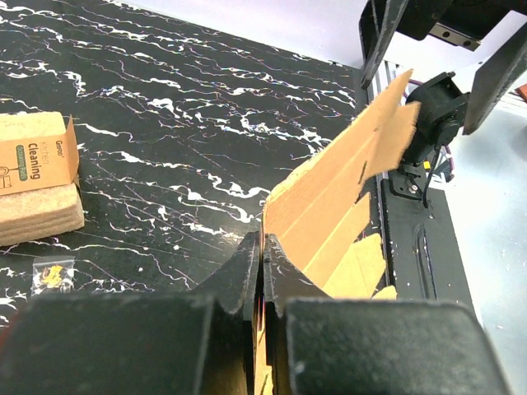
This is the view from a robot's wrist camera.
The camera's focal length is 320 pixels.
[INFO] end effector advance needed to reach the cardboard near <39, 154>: 19.7 cm
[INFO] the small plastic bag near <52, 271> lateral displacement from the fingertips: 23.0 cm left
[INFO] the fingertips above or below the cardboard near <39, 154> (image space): below
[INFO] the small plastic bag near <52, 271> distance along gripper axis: 8.2 cm
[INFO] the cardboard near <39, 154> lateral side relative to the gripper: left
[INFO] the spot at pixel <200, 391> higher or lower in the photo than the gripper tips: lower
